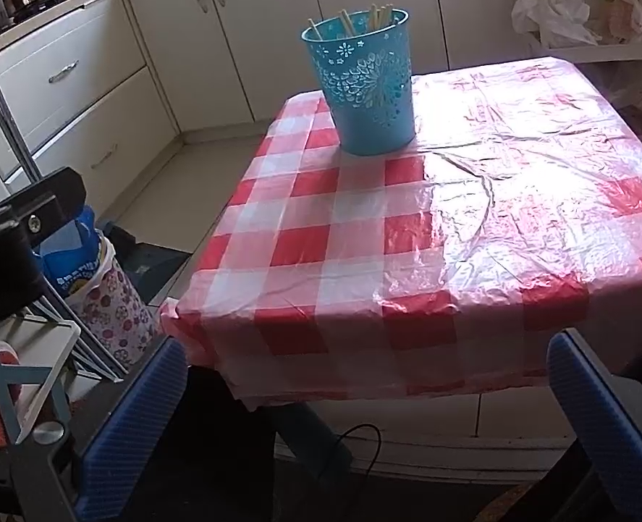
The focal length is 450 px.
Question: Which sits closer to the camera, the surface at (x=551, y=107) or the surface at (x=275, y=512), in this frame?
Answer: Of the two, the surface at (x=551, y=107) and the surface at (x=275, y=512), the one nearest the camera is the surface at (x=551, y=107).

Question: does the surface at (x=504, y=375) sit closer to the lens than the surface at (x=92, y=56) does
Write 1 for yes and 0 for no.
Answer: 1

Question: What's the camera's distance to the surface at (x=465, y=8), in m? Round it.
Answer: From the lens, the surface at (x=465, y=8) is about 1.09 metres away.

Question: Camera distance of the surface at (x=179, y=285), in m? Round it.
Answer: The z-distance from the camera to the surface at (x=179, y=285) is 1.17 metres.

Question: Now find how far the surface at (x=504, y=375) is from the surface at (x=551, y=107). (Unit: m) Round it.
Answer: Between the surface at (x=551, y=107) and the surface at (x=504, y=375), the distance is 0.38 metres.

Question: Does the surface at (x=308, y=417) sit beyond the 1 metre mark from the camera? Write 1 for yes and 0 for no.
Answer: 0

